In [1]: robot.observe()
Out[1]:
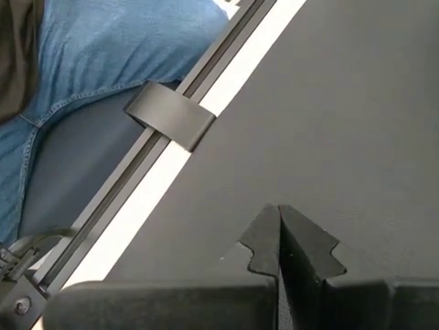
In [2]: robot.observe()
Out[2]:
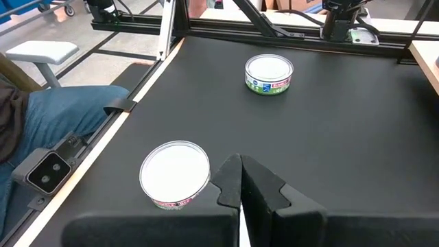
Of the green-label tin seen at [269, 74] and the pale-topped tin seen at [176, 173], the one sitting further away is the green-label tin.
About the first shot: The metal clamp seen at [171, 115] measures 2.5 cm across.
